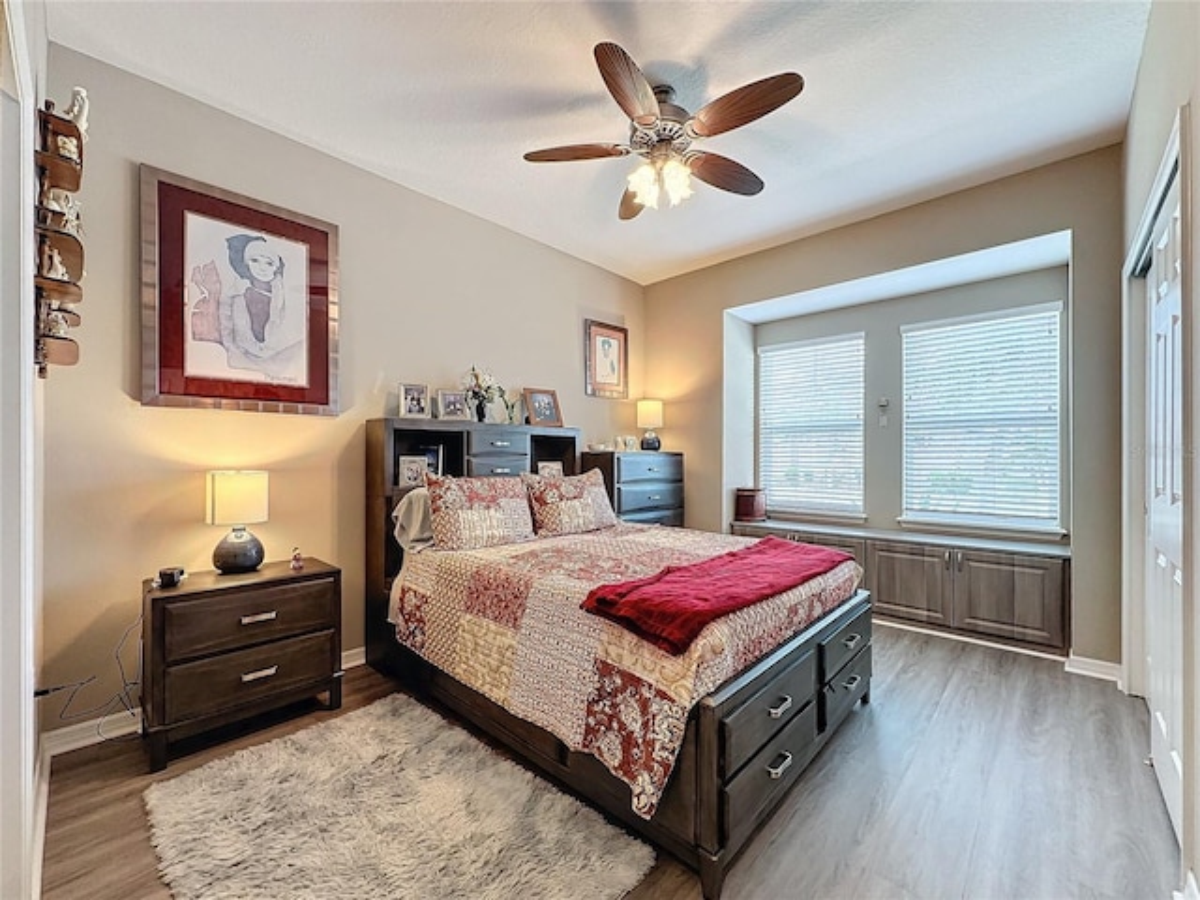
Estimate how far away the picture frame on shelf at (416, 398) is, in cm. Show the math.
Edge pixels: (414, 383), (414, 417)
Physical size ≈ 21.9 cm
Size in pixels = 417 - 383 = 34 px
Focal length ≈ 540 px
Distance from the camera = focal length * physical size / size in pixels = 540 * 21.9 / 34 = 347.8 cm
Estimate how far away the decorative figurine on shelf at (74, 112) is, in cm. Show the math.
Edge pixels: (84, 88), (81, 139)
Physical size ≈ 15.7 cm
Size in pixels = sqrt((84 - 81)^2 + (139 - 88)^2) = 51 px
Distance from the camera = focal length * physical size / size in pixels = 540 * 15.7 / 51 = 166.2 cm
